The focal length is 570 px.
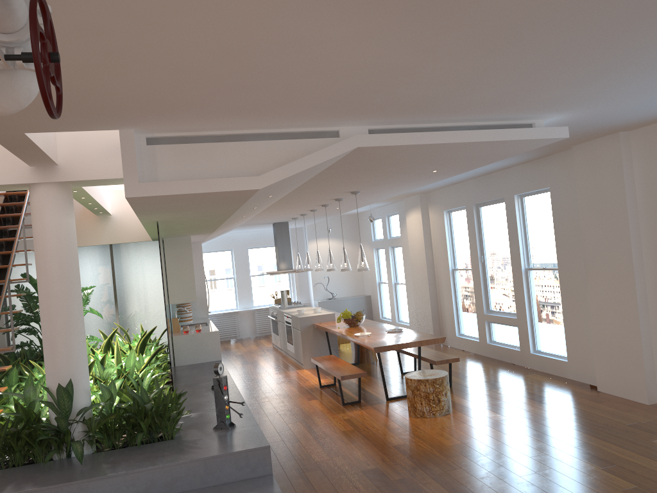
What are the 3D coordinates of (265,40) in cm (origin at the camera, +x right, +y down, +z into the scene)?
(-27, -88, 243)

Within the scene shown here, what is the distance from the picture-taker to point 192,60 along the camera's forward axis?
8.43 feet

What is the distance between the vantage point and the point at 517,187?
7.55m

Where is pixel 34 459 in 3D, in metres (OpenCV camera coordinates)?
(-2.32, 1.68, 4.49)

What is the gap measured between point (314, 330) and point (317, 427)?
10.8ft

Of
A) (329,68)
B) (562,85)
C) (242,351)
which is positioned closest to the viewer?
(329,68)

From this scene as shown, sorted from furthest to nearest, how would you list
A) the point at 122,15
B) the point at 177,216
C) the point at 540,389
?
the point at 540,389, the point at 177,216, the point at 122,15

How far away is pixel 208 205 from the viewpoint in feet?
15.2

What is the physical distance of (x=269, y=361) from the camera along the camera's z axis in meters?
10.2

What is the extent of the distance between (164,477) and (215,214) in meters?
2.40

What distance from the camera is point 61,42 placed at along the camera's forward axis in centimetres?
225

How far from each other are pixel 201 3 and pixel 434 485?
3633mm

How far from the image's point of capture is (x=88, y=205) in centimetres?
730

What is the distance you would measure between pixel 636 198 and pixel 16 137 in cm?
545

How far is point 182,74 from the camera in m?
2.75

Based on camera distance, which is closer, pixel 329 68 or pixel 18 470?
pixel 329 68

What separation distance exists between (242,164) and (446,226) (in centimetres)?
620

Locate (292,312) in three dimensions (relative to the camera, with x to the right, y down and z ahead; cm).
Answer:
(-63, 117, 1009)

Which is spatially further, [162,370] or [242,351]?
[242,351]

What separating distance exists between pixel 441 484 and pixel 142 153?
3.19 metres

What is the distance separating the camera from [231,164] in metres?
3.99

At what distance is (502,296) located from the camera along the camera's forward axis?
27.2ft

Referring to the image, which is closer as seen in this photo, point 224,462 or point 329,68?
point 329,68
